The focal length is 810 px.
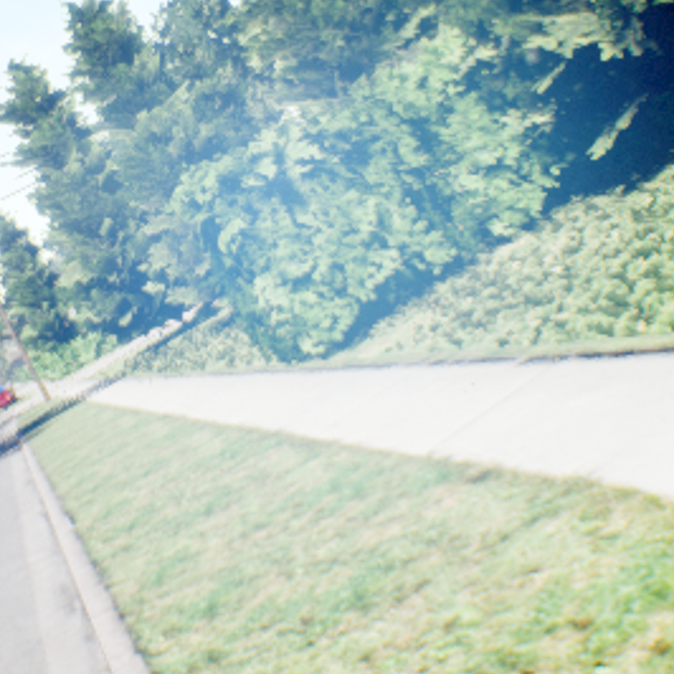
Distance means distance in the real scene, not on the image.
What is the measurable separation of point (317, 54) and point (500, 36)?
8000mm

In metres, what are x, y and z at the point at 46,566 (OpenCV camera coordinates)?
(-2.75, 2.11, 7.77)

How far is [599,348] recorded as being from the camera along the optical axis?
544cm

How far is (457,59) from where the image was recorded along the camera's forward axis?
1067cm

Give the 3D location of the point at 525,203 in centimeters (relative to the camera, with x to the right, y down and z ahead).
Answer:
(246, -189, 1160)

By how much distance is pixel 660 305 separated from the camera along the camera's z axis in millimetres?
5957

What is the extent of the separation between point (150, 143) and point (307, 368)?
39.8 ft

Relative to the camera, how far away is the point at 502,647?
313cm

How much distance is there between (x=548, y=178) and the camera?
37.7 feet

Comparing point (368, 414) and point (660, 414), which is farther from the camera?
point (368, 414)

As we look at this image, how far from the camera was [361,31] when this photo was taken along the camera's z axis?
54.9ft

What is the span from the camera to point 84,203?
1093 inches

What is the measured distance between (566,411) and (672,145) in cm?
831

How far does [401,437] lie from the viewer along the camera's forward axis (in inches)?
226

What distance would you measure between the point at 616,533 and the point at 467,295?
6.04 m

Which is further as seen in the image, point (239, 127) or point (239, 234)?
point (239, 127)

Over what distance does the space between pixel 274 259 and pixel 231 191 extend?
0.99 m

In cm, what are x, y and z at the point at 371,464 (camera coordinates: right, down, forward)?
(16, 75, 550)

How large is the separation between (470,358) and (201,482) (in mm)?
2483

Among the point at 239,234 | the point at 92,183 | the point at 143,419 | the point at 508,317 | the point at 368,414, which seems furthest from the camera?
the point at 92,183

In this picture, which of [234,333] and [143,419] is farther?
[234,333]

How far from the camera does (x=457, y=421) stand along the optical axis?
18.0 feet

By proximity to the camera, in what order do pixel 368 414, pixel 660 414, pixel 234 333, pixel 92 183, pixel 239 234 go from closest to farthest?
pixel 660 414 → pixel 368 414 → pixel 239 234 → pixel 234 333 → pixel 92 183
